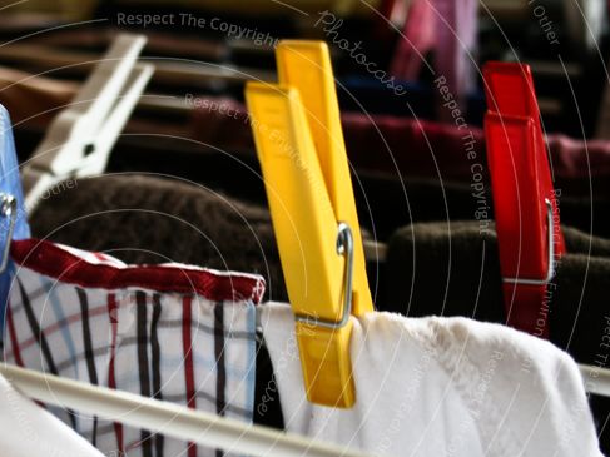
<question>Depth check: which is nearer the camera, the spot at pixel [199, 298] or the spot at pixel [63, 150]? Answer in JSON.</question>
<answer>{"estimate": "spot at pixel [199, 298]"}</answer>
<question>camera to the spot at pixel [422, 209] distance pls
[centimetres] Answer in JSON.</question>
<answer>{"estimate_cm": 40.7}</answer>
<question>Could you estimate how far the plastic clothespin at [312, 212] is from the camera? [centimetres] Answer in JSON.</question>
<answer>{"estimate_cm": 29.1}</answer>
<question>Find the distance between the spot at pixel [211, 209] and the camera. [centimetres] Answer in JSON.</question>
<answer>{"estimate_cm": 37.8}</answer>
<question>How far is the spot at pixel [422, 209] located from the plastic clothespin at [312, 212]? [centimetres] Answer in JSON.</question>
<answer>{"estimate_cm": 12.5}</answer>
